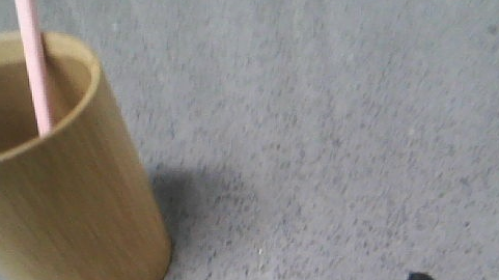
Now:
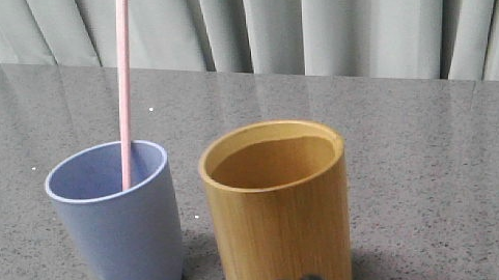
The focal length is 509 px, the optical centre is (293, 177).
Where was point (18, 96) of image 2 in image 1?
out of view
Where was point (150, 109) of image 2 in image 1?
out of view
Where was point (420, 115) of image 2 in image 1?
out of view
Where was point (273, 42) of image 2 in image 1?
out of view
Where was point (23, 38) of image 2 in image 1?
out of view
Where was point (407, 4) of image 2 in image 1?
out of view
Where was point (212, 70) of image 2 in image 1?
out of view
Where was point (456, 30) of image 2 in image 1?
out of view
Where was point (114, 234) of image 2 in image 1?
out of view
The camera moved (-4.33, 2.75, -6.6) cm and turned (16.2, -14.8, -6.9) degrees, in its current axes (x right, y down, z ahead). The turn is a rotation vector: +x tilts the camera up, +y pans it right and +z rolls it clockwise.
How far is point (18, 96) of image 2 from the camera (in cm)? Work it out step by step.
In image 1: out of view, so can't triangulate
Depth ≈ 77.7 cm
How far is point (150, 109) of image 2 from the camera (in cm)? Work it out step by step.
In image 1: out of view, so can't triangulate
Depth ≈ 68.6 cm
